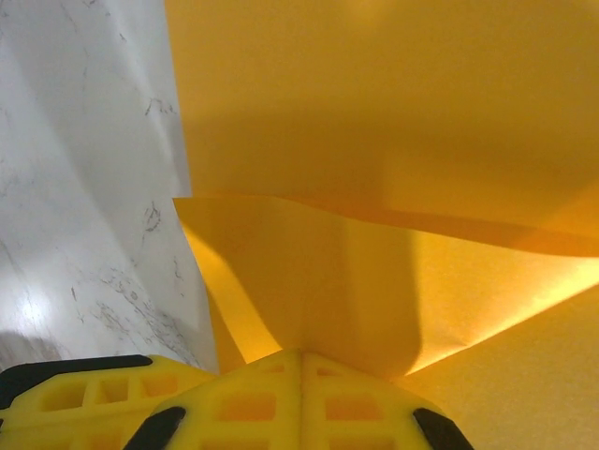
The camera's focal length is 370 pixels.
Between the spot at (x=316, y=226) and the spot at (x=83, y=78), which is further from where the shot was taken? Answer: the spot at (x=83, y=78)
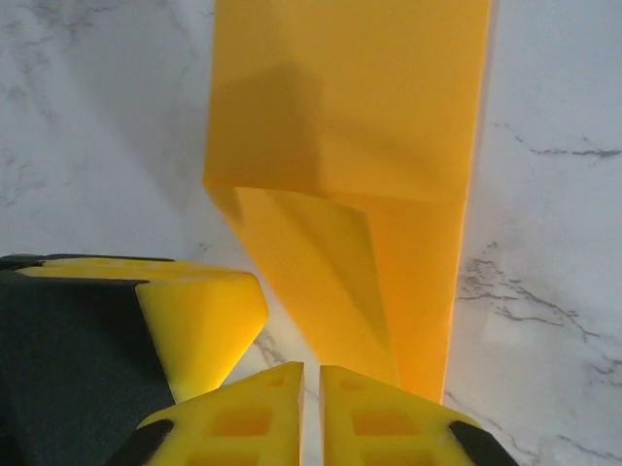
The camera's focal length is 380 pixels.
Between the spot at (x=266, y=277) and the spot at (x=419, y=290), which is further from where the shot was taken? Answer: the spot at (x=266, y=277)
